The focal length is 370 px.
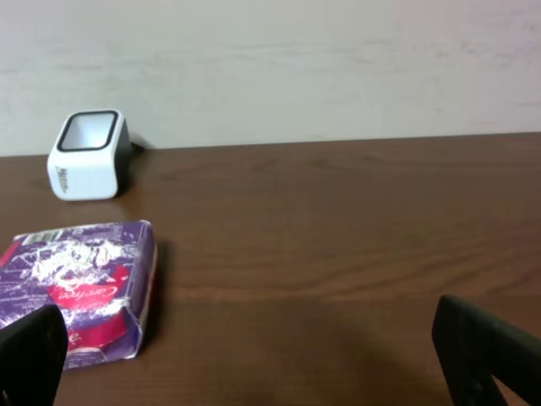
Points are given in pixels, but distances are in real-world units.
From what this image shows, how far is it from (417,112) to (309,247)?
0.360m

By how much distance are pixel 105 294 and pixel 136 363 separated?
0.202 feet

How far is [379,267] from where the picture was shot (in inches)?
14.15

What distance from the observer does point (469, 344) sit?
0.276 feet

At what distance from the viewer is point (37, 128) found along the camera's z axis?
0.580 m

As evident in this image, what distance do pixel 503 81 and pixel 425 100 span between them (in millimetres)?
120

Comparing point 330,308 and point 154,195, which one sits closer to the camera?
point 330,308

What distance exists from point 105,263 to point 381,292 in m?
0.235

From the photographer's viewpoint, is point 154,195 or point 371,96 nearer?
point 154,195

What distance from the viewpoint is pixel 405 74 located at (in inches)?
22.87

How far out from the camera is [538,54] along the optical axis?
581mm

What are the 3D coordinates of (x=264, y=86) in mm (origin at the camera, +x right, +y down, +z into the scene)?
(-11, -183, 573)

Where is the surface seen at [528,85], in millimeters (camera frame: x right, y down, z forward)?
(405, -186, 604)

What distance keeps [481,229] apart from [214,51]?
0.423 metres

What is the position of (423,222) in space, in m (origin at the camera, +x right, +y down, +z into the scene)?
(0.170, 0.022, 0.423)

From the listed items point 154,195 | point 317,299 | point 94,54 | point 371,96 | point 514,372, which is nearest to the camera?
point 514,372

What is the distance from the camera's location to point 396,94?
0.595 metres

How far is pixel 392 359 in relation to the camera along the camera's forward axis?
10.80 inches

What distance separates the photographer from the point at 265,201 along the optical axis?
18.30 inches

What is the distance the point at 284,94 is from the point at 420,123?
23.4 cm

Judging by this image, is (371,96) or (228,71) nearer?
(228,71)

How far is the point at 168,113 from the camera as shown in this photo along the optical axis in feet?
1.914

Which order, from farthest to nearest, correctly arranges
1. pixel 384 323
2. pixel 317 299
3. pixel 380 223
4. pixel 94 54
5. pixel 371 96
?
pixel 371 96 → pixel 94 54 → pixel 380 223 → pixel 317 299 → pixel 384 323
